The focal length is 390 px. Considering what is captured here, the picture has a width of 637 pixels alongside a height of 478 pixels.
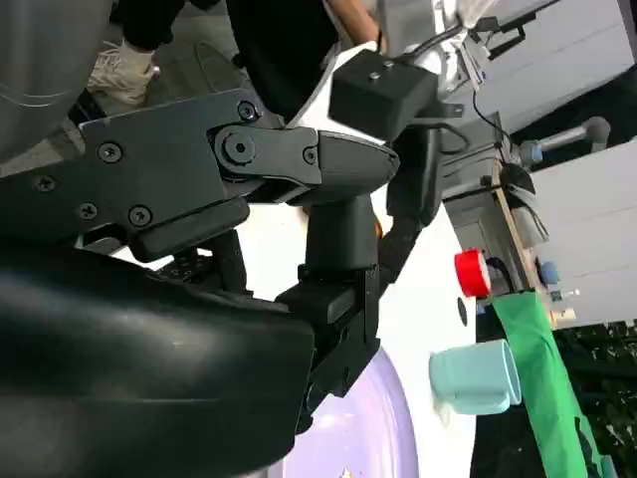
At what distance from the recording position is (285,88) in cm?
82.1

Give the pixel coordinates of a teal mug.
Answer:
(477, 377)

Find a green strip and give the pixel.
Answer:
(542,387)

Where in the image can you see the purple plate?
(369, 423)
